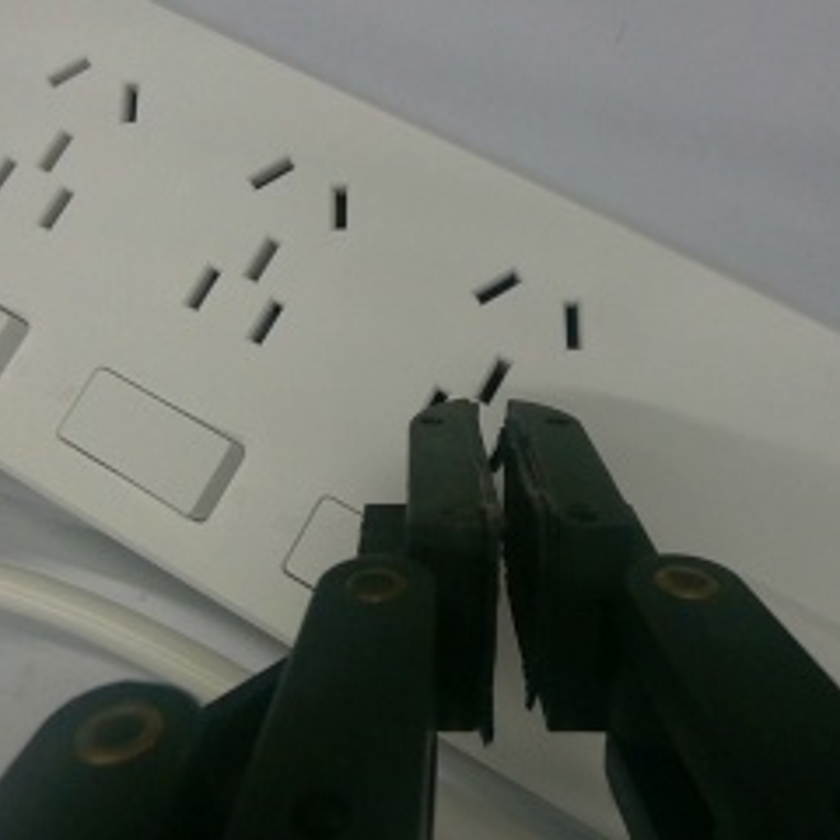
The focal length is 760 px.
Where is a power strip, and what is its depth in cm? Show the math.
Position in the image: (159, 267)
Edges: (238, 612), (461, 152)
Span in the image = sqrt((461 - 238)^2 + (612 - 152)^2) = 511 px
Actual span ≈ 8.3 cm
Distance from the camera = focal length * actual span / span in the image = 760 * 8.3 / 511 = 12.3 cm
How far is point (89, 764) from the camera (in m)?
0.05
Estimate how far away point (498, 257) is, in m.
0.12
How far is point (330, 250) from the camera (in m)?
0.13
